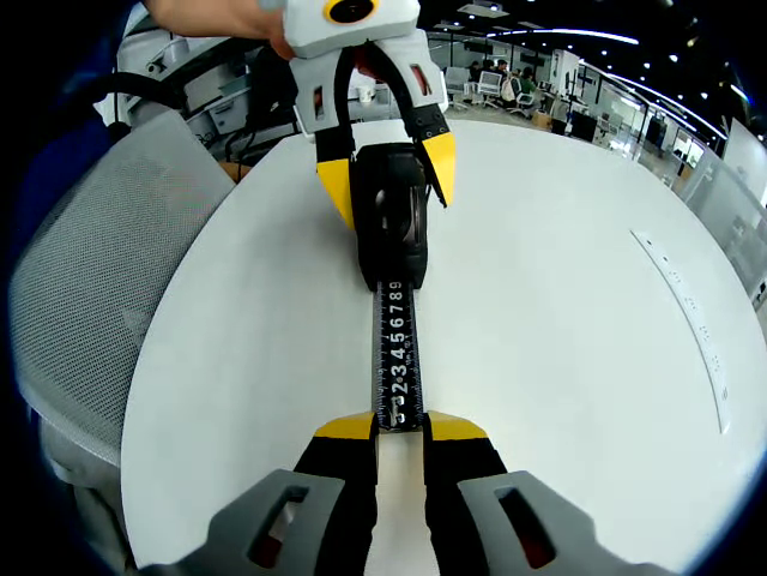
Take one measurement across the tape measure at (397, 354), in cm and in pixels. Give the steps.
Real span ≈ 2.4 cm
Endpoints: (373, 357), (418, 353)
Span in pixels = √((418 - 373)² + (357 - 353)²) = 45 px
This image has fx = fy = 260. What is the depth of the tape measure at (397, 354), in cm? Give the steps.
Distance from the camera = focal length × real span / span in pixels = 260 × 2.4 / 45 = 13.9 cm
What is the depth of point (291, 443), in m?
0.117
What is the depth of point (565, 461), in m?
0.098
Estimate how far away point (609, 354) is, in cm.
13.5
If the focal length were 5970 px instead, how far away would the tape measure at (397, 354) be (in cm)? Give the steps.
Distance from the camera = focal length × real span / span in pixels = 5970 × 2.4 / 45 = 318.4 cm
